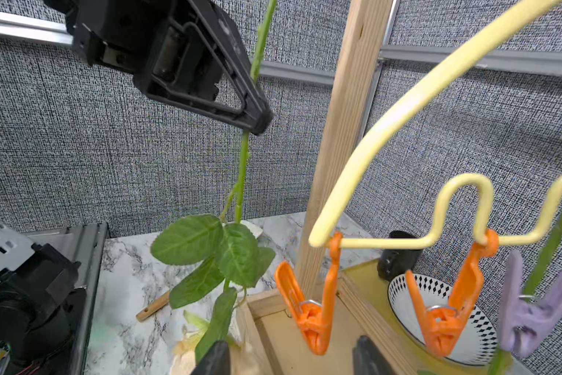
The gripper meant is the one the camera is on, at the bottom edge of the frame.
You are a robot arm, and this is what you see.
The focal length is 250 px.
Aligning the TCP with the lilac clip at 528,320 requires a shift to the right.
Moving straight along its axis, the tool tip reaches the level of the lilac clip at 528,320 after 0.016 meters.
